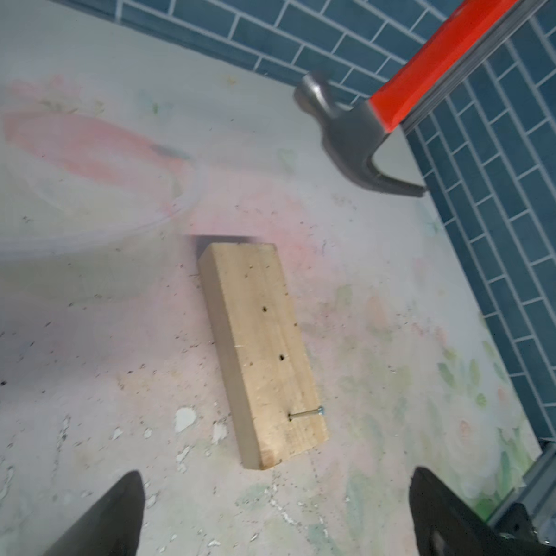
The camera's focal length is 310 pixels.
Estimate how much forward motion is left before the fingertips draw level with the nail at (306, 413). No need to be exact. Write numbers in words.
Sixteen centimetres.
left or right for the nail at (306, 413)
Right.
